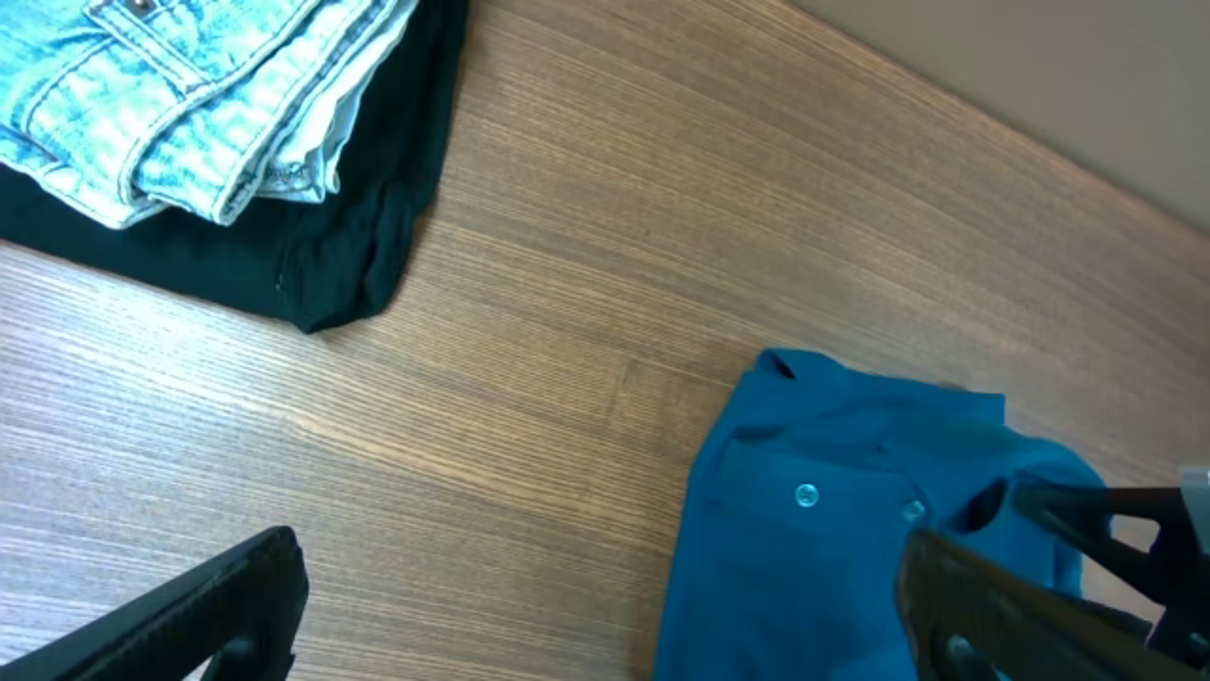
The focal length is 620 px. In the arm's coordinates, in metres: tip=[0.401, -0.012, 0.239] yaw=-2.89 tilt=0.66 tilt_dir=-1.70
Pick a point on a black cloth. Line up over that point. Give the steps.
Black cloth: at (362, 210)
Going straight down, the gripper lands at: (474, 470)
Gap right in the image ≈ -0.062 m
Gap up in the image ≈ 0.131 m
Image right, in the arm's axes = (cos(yaw), sin(yaw)) = (cos(-2.89), sin(-2.89)) = (-0.969, -0.249)
Image up, in the arm's axes = (-sin(yaw), cos(yaw)) = (0.249, -0.969)
Move = gap right * image right + gap up * image up = -0.062 * (-0.969, -0.249) + 0.131 * (0.249, -0.969) = (0.093, -0.112) m
New position = tip + move = (0.401, -0.012) + (0.093, -0.112) = (0.494, -0.124) m
Distance to move = sqrt(0.093^2 + (-0.112)^2) = 0.146 m
Lined up before moving (within 0.02 m)? 0.146 >= 0.02, so no
